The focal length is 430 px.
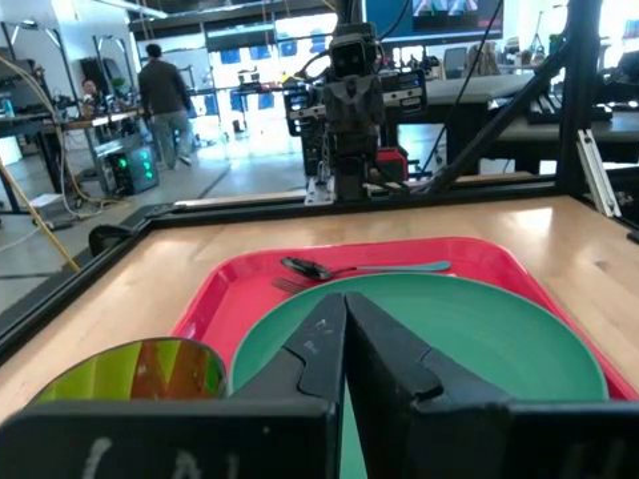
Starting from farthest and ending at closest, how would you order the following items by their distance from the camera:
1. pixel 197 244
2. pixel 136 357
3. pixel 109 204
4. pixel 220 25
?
pixel 220 25 > pixel 109 204 > pixel 197 244 > pixel 136 357

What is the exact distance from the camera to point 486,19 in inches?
54.07

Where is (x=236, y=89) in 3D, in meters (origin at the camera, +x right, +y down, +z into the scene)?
(-0.893, -1.598, 4.580)

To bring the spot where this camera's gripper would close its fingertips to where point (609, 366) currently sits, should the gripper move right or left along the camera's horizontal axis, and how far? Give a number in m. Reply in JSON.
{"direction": "right", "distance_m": 0.199}

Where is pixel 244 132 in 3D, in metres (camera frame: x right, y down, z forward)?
(-0.855, -1.210, 4.853)

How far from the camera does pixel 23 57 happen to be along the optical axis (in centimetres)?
400.3

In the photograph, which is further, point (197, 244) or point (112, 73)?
point (112, 73)

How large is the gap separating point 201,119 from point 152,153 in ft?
2.412

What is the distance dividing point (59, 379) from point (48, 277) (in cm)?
301.7

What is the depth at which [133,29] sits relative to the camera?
4.718 meters

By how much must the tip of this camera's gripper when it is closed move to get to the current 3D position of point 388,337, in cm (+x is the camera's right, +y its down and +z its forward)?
(0.6, -0.2, -2.9)

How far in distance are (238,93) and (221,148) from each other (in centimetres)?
71.9

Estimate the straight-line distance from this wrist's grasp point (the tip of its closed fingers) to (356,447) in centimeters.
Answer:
19.0

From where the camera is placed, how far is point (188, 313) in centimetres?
43.8

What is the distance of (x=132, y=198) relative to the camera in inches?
164.90

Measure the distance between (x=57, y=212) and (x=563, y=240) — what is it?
172.87 inches

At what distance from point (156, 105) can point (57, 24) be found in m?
1.283

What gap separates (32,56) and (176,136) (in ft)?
4.953

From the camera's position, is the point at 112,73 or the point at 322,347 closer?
the point at 322,347

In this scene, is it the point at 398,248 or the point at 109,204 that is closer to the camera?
the point at 398,248

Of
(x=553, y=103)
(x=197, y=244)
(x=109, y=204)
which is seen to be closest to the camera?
(x=197, y=244)

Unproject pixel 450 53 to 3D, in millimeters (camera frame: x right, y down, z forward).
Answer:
(462, -656, 1535)

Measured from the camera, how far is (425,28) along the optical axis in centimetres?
117.0

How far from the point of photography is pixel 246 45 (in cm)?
454.0

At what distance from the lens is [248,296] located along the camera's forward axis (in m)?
0.502

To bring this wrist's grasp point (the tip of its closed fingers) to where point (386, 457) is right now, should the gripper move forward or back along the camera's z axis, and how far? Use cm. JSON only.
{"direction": "back", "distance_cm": 3.6}

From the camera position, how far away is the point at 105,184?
4355mm
